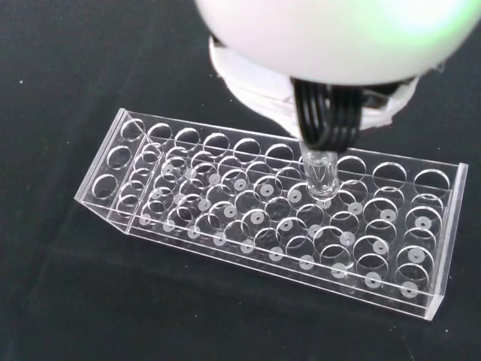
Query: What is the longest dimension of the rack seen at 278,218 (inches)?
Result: Around 9.4 in long.
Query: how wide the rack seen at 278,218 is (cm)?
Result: It's about 10.1 cm across.
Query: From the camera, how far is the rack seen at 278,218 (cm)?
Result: Roughly 33.2 cm.
